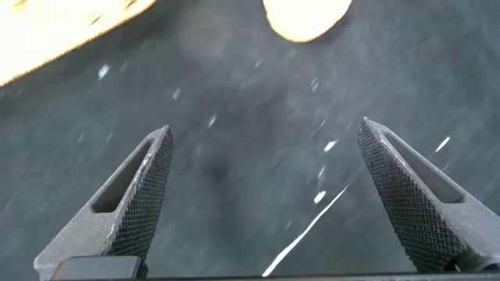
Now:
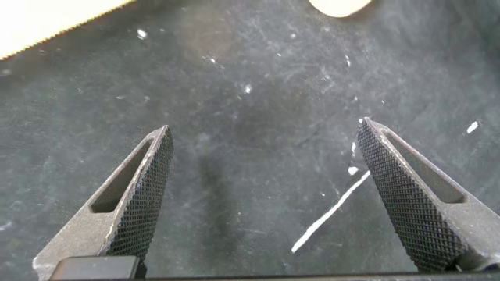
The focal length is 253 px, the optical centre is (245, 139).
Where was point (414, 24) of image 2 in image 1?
[382, 43]
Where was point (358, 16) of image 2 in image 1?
[323, 39]
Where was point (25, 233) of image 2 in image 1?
out of view
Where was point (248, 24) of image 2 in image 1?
[212, 52]
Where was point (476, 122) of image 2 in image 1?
[448, 138]
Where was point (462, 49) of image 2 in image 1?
[430, 66]
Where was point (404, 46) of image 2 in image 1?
[372, 66]
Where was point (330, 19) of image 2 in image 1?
[296, 43]
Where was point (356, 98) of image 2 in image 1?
[323, 121]
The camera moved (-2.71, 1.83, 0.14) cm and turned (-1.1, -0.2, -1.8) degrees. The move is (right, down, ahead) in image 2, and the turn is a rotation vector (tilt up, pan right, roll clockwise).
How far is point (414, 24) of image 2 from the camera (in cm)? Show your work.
Match in image 1: (382, 43)
Lens distortion: small
Without the rotation = (382, 43) rotated by (1.1, 0.2, 1.8) degrees = (387, 42)
Parallax in x = 387 - 414 = -27 px
Pixels from centre = 387 - 245 = 142 px
Depth = (focal length * move right - pixels from centre * move ahead) / parallax = (253 * (-2.71) - 142 * 0.14) / (-27) = (-685.63 - 19.88) / (-27) = -705.51 / (-27) = 26.1 cm
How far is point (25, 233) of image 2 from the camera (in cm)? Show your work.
Match in image 1: out of view, so can't triangulate
Depth: about 14.9 cm
